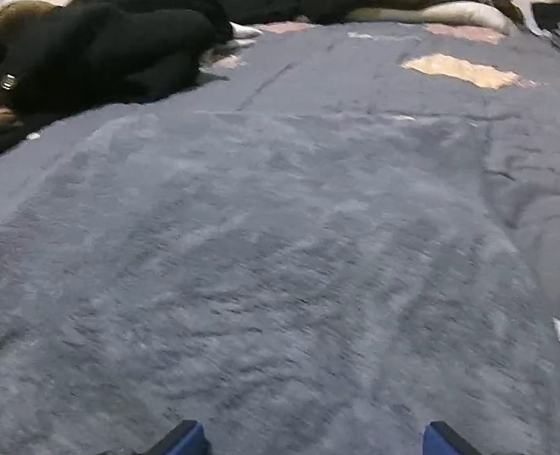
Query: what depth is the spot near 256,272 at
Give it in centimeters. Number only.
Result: 20.3
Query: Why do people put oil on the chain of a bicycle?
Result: Oil reduces friction and wear and helps keep the chain from rusting.
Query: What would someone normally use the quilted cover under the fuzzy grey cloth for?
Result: Covering a bed for warmth
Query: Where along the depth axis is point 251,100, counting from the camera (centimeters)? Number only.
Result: 63.9
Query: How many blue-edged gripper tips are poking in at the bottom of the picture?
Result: There are two of them.
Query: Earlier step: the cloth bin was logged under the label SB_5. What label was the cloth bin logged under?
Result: The cloth bin was logged under the label SB_5.
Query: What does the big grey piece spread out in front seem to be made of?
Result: Soft, fleecy fabric
